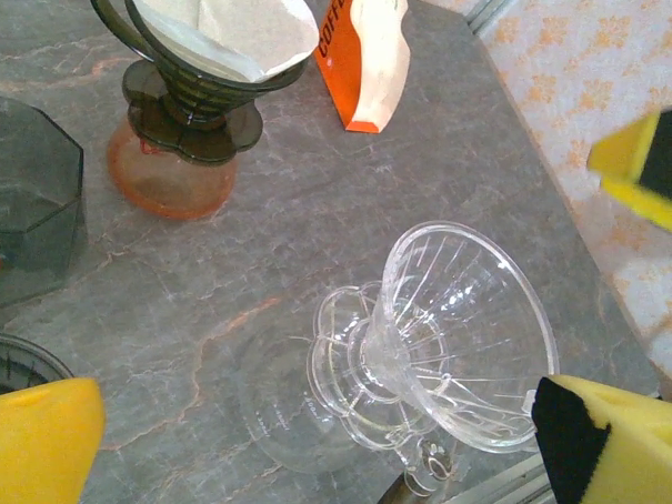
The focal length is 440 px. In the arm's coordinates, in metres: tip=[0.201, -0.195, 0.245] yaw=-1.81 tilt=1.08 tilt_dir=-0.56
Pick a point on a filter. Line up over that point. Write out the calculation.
Filter: pixel (222, 14)
Where the gripper would land: (132, 464)
Error right in the image ≈ -0.020 m (measured parallel to the ground, though from here the point appears right of the landing spot)
Error up in the image ≈ 0.236 m
Image right, in the arm's axes = (cos(yaw), sin(yaw)) = (cos(-1.81), sin(-1.81)) = (-0.237, -0.972)
Image up, in the arm's axes = (-sin(yaw), cos(yaw)) = (0.972, -0.237)
Move = error right × image right + error up × image up = -0.020 × (-0.237, -0.972) + 0.236 × (0.972, -0.237) = (0.234, -0.036) m
Target = tip + move = (0.201, -0.195) + (0.234, -0.036) = (0.435, -0.231) m
Length of the move = √(0.234² + (-0.036)²) = 0.237 m
Lined up before moving (within 0.02 m)? 0.237 ≥ 0.02, so no
